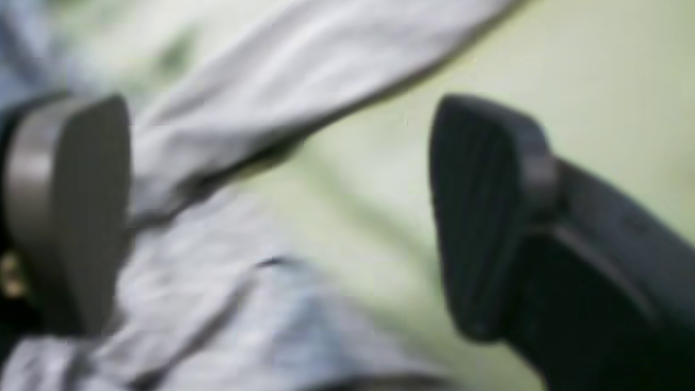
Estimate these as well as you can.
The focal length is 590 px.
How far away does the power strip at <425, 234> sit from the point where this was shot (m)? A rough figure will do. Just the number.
Not visible.
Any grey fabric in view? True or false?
True.
